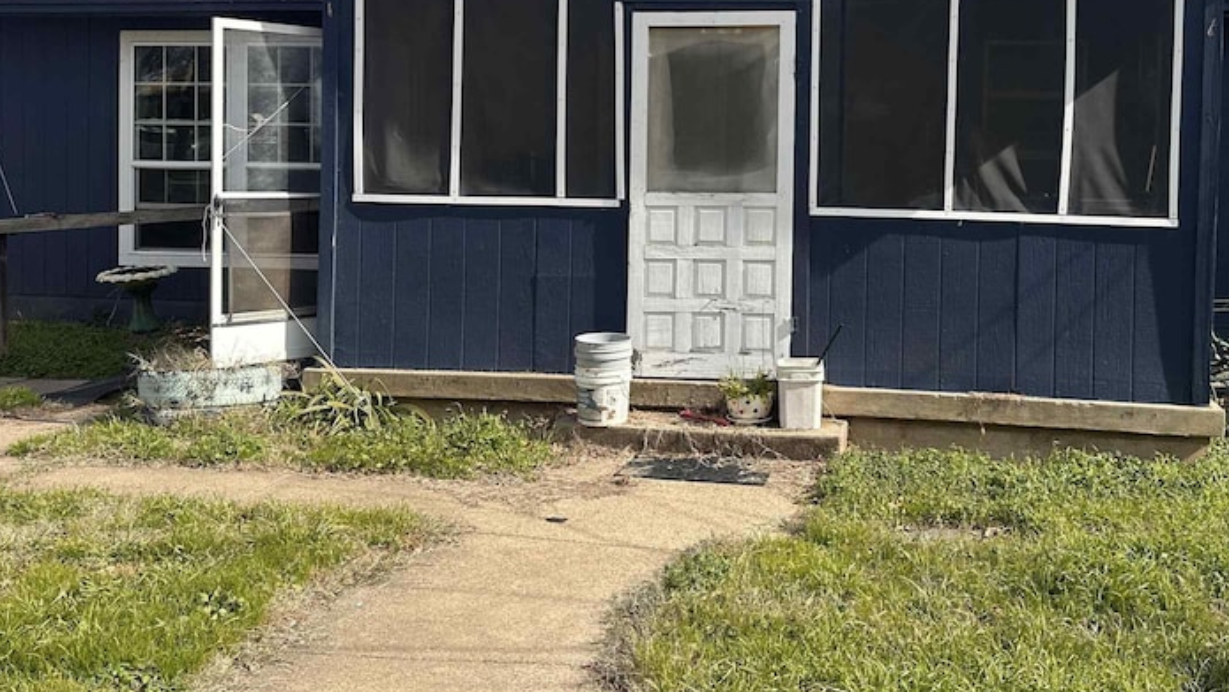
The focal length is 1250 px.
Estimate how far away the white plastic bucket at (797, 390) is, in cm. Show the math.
Endpoints: (800, 357), (800, 431)
Actual size ≈ 36.9 cm
Size in pixels = 431 − 357 = 74 px
Distance = focal length × actual size ÷ size in pixels = 1250 × 36.9 ÷ 74 = 623.3 cm
